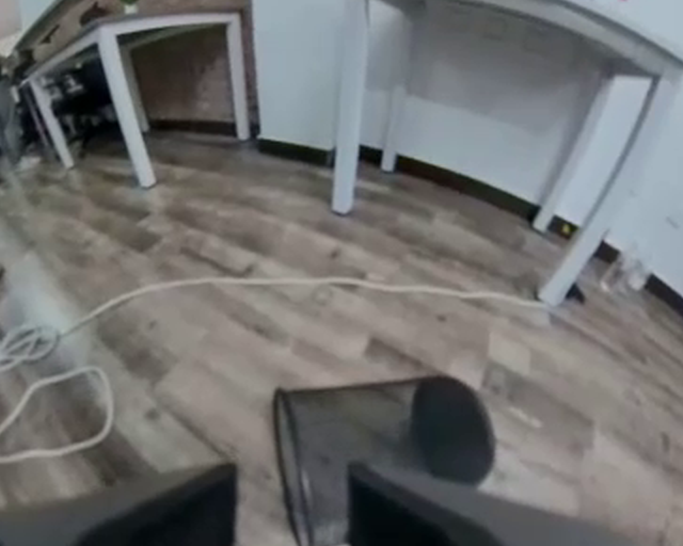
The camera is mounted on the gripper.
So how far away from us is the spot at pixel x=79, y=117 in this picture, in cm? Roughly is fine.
~176 cm
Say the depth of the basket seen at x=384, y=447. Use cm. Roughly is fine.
~27 cm
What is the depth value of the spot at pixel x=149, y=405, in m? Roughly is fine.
~0.43 m
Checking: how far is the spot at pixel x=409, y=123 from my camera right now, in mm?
~1254 mm
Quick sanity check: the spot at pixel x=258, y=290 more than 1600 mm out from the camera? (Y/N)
N
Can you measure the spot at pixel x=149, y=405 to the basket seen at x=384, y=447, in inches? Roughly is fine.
~18 in
